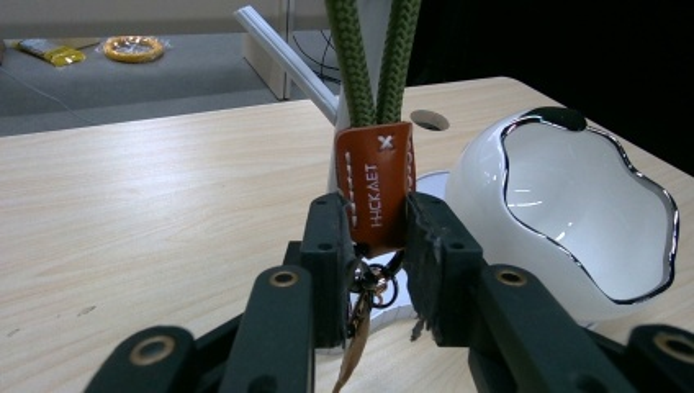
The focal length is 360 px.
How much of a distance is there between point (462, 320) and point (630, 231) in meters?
0.223

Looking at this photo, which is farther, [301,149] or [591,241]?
[301,149]

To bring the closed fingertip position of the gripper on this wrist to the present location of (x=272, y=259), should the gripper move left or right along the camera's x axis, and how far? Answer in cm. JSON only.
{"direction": "left", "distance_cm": 6.2}

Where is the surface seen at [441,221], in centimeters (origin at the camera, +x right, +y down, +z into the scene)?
(2.3, 0.6, 8.7)

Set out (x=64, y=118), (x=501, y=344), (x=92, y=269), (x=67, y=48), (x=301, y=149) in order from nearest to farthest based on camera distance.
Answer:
(x=501, y=344) → (x=92, y=269) → (x=301, y=149) → (x=64, y=118) → (x=67, y=48)

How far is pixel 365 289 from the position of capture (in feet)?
0.312

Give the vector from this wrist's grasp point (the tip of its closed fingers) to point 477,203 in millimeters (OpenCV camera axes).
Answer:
(62, -4, 81)

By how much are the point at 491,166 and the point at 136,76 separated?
194.6cm

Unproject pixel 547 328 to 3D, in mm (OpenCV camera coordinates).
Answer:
(31, 21, 55)

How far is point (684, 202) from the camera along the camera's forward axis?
38.4 cm

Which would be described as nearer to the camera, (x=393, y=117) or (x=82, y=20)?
(x=393, y=117)

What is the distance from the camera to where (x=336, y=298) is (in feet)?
0.251

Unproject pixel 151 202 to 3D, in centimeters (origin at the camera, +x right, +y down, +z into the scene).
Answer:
(-15.0, 0.4, 27.0)

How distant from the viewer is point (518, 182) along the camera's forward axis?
26.4 centimetres

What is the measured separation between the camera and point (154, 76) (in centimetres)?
172.8

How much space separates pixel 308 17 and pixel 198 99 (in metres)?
0.618

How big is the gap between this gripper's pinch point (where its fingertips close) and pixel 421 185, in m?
0.208

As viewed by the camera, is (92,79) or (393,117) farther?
(92,79)

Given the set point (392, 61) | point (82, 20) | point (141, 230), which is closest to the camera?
point (392, 61)

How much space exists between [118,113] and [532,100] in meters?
1.542

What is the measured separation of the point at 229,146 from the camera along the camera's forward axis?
338mm

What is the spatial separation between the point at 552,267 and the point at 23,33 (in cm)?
160.8

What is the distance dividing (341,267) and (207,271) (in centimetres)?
18.2

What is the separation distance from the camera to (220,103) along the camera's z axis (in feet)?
5.325

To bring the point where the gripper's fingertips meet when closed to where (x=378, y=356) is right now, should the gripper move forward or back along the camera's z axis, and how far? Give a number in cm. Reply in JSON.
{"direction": "forward", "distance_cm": 9.3}

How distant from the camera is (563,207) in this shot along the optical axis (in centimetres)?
27.0

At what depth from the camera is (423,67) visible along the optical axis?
1.412 m
